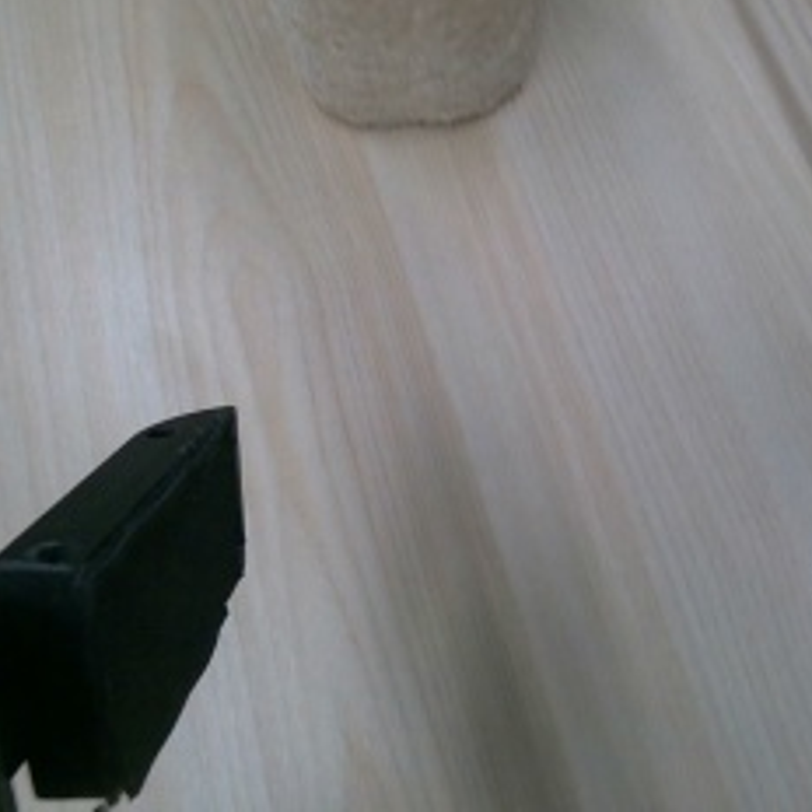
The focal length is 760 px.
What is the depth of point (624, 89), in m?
0.185
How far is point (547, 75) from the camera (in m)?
0.186
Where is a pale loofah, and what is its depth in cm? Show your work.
Position in the image: (411, 40)
Endpoints: (292, 49), (533, 49)
Size in pixels = 533 - 292 = 241 px
Physical size ≈ 5.3 cm
Distance from the camera = focal length · physical size / size in pixels = 760 · 5.3 / 241 = 16.7 cm
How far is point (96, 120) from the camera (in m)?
0.185
